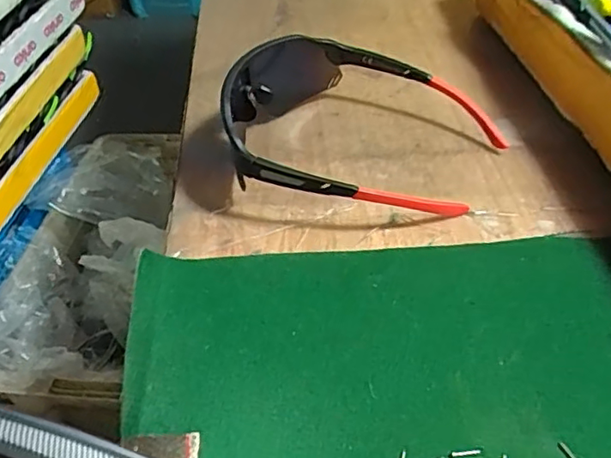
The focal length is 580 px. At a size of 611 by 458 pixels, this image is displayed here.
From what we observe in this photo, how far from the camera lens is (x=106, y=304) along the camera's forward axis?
3.020 ft

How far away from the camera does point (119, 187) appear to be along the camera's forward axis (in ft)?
3.458

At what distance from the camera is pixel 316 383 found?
266mm

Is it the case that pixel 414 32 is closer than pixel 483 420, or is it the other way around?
pixel 483 420

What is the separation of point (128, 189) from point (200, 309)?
81.4cm

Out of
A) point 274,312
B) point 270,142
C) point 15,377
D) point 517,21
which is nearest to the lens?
point 274,312

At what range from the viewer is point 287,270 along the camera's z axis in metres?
0.320

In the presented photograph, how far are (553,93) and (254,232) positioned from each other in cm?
24.6

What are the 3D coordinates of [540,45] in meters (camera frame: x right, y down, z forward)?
(0.176, -0.138, 0.436)

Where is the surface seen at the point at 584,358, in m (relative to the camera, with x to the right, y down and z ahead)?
(0.130, 0.061, 0.270)

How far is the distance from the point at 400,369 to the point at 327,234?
99 millimetres

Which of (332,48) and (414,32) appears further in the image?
(414,32)

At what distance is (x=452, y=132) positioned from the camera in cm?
41.1

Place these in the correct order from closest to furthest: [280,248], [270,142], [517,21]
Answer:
[280,248] → [270,142] → [517,21]

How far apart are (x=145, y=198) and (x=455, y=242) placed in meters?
0.827

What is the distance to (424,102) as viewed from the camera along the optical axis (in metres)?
0.434

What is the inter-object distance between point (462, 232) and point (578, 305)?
0.243ft

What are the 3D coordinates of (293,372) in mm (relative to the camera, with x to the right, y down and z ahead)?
(-6, 67, 270)

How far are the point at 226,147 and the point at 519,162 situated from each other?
0.199m

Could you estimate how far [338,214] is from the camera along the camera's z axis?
0.353 m

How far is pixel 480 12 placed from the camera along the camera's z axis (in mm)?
537

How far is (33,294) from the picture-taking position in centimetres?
87.3

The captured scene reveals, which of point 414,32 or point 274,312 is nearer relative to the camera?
point 274,312
